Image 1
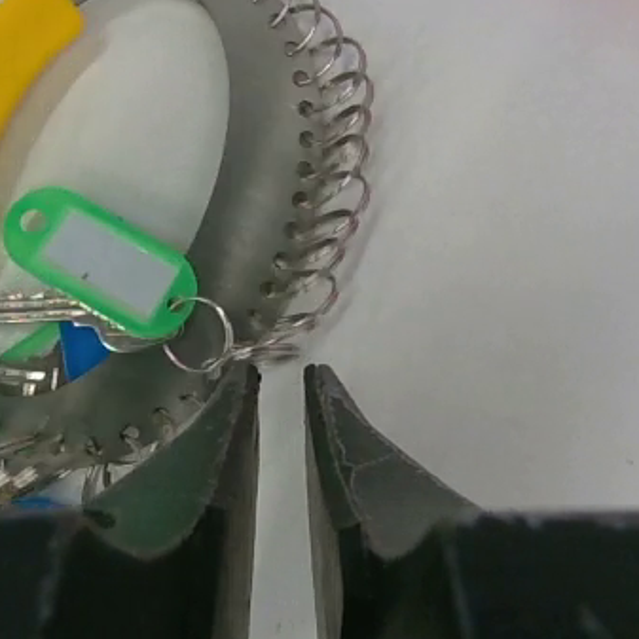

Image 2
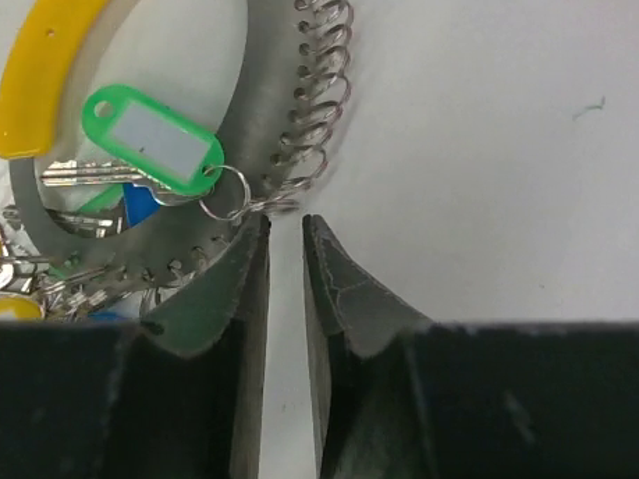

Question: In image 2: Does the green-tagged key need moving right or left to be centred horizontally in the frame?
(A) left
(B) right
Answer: (B)

